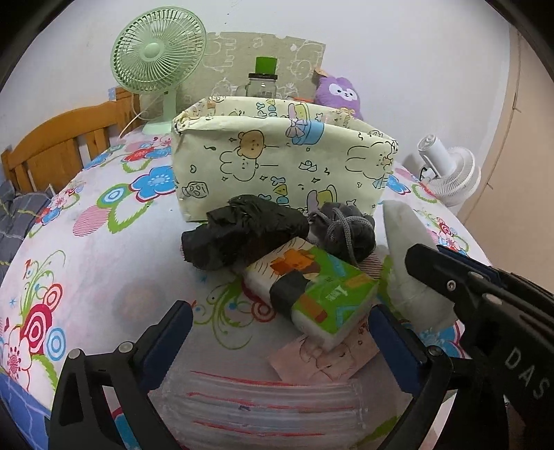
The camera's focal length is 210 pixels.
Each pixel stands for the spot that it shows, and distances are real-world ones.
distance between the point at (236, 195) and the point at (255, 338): 4 inches
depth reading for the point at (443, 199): 23 inches
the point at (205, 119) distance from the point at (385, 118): 30 inches
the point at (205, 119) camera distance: 5 inches
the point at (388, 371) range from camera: 4 inches
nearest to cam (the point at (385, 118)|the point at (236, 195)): the point at (236, 195)
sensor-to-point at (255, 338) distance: 5 inches
